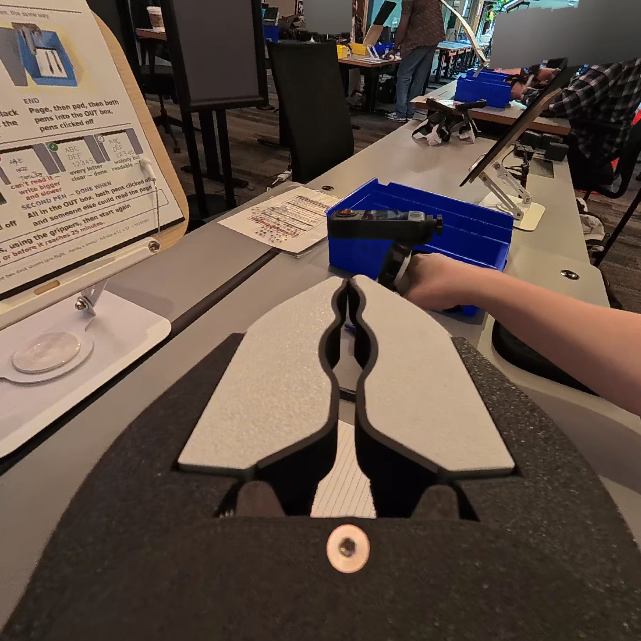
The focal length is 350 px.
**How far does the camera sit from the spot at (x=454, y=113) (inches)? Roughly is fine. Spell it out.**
Fifty-nine inches

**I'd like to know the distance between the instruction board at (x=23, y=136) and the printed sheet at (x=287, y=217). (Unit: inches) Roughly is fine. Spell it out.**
Nineteen inches

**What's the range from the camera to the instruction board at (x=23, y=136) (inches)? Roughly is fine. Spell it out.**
Twelve inches

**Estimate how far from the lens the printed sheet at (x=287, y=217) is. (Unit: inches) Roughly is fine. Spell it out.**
Thirty inches

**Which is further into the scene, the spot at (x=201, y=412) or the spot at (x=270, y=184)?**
The spot at (x=270, y=184)

